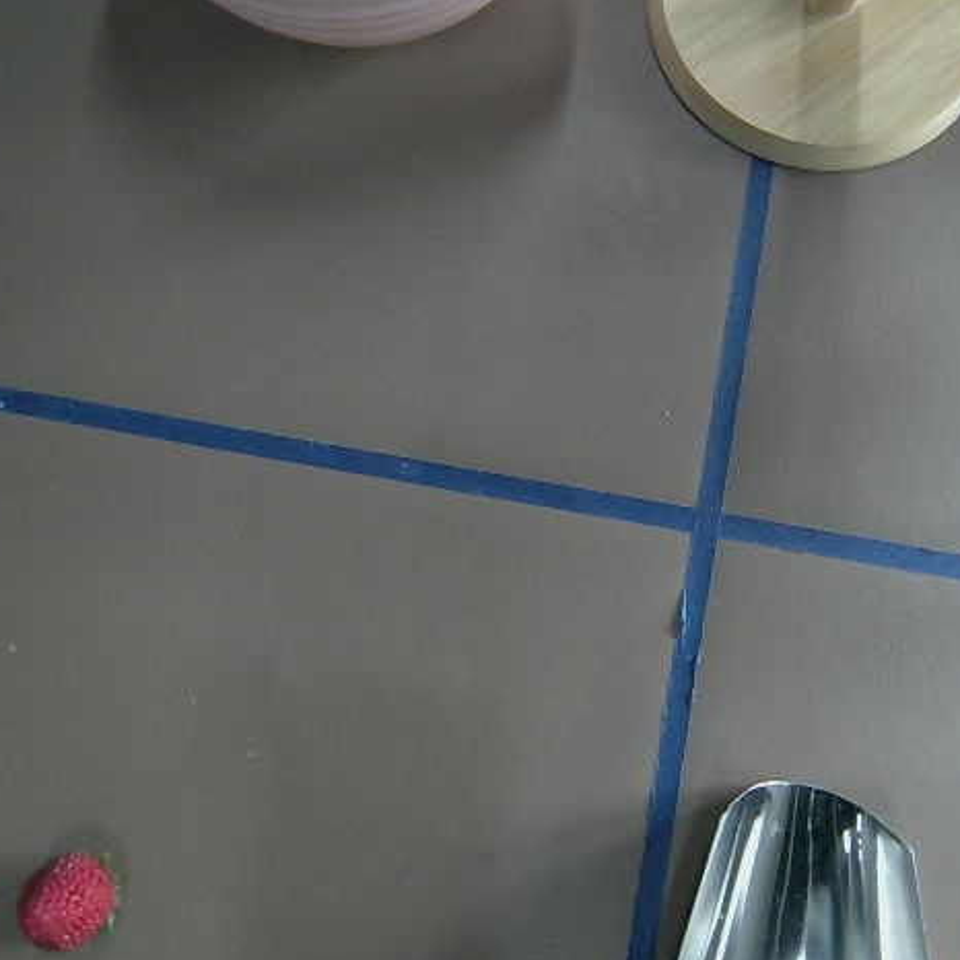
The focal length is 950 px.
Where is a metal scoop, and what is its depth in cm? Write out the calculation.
Pixel: (810, 884)
Edge pixels: (703, 874), (915, 874)
Span in pixels = 915 - 703 = 212 px
Actual span ≈ 7.9 cm
Distance from the camera = focal length · actual span / span in pixels = 950 · 7.9 / 212 = 35.4 cm
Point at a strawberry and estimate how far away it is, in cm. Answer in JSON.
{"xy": [69, 897], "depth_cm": 32.8}
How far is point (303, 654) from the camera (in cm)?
36.9
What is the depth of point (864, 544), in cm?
38.0
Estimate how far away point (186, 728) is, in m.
0.36
